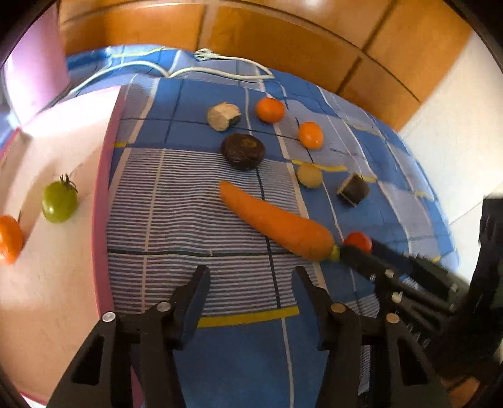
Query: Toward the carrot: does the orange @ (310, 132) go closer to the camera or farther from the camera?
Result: closer
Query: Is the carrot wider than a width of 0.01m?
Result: yes
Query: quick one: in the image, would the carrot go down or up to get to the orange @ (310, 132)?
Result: up
